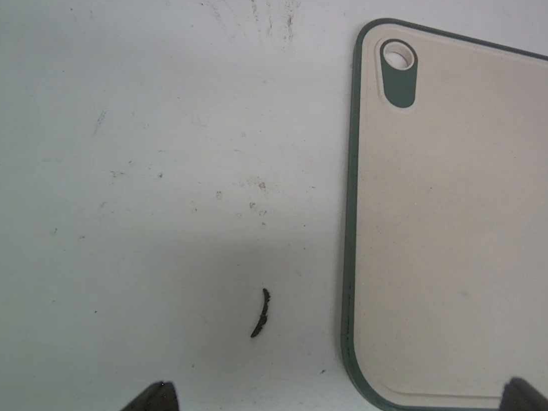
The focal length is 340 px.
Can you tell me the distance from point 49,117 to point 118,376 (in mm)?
153

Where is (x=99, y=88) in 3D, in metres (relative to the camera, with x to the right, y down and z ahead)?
(-0.111, -0.073, 0.248)

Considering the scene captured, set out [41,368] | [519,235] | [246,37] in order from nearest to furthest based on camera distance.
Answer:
[41,368] < [519,235] < [246,37]

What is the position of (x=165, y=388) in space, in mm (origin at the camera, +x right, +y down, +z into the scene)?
(-28, 46, 97)

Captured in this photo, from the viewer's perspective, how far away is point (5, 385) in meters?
0.187

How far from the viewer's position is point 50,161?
0.229 m

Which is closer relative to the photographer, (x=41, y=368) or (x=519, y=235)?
(x=41, y=368)

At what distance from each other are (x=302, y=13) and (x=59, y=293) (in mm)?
249

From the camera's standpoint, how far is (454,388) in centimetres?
18.0

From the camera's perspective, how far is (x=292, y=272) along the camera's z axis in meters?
0.205

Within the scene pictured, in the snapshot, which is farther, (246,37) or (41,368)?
(246,37)

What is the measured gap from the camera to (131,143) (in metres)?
0.234

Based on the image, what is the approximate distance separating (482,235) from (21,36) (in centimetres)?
33.8

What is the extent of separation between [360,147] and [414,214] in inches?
2.33

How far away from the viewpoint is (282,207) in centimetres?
22.0

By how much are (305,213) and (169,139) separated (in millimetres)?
99

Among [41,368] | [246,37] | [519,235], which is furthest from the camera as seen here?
[246,37]

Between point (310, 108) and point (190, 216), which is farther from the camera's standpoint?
point (310, 108)

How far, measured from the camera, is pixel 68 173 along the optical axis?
226mm

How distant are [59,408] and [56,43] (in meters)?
0.213

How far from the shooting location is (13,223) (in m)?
0.215

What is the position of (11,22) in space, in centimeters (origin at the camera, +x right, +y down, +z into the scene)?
(-17.2, -11.6, 26.6)

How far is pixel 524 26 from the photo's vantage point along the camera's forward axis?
29.1 centimetres
